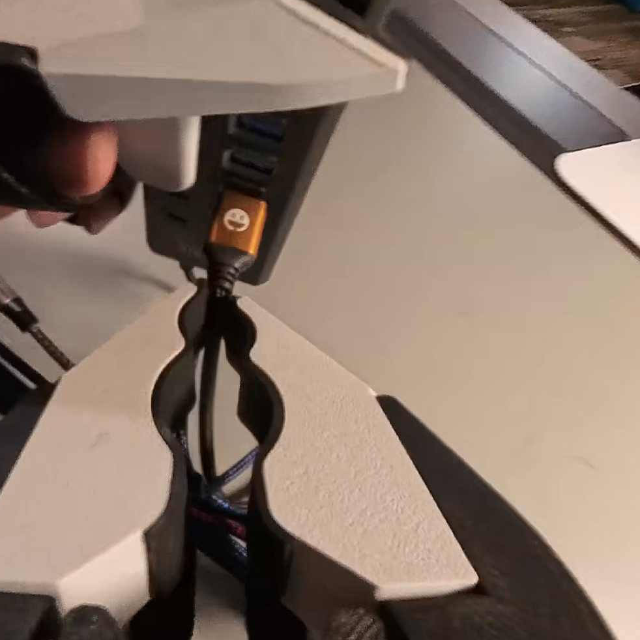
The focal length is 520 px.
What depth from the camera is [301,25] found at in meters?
0.092

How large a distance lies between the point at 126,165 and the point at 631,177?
419 millimetres

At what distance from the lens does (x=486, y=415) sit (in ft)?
0.876

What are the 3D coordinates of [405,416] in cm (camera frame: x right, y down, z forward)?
(1.4, 1.7, 9.7)

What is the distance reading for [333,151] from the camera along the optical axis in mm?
368

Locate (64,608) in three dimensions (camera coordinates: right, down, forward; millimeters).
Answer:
(-31, 35, 57)

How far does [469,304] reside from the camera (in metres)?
0.313

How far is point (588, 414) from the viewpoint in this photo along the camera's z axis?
28.8cm

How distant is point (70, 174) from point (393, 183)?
0.274m

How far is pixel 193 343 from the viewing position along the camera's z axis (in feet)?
0.376

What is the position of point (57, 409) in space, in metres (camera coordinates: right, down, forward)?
(-0.046, 0.016, 0.084)

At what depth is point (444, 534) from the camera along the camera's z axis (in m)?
0.075

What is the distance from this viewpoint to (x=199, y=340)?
0.426ft

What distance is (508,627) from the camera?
0.065m
